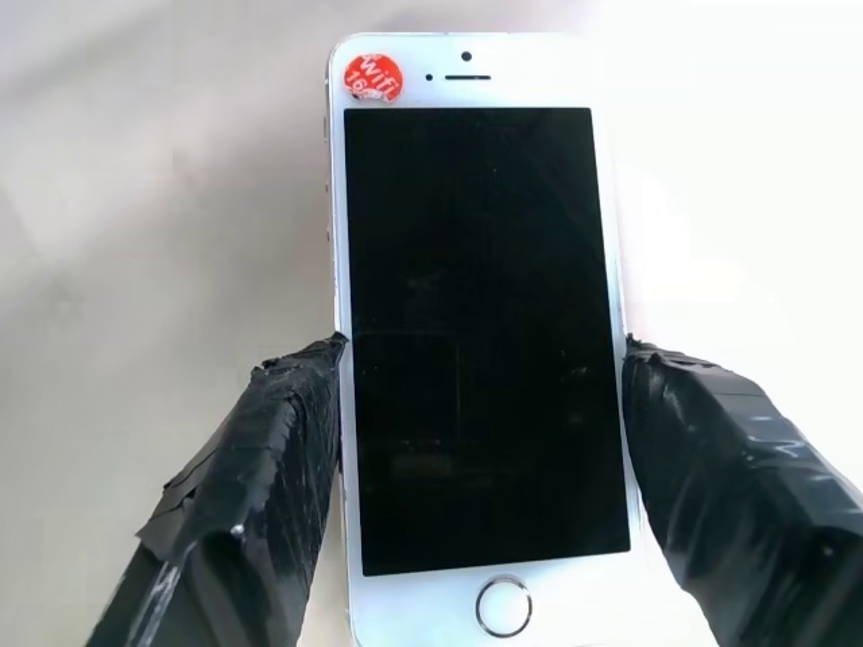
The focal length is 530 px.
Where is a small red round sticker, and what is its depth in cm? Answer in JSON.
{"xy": [372, 74], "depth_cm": 10.8}
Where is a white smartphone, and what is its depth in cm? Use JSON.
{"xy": [495, 533], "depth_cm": 9.5}
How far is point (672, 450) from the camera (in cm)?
7.8
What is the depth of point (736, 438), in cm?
6.4
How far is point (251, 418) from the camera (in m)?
0.07
